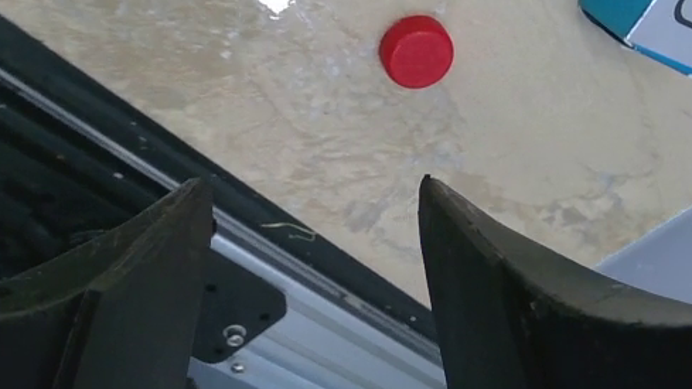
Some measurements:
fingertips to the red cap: 4 inches
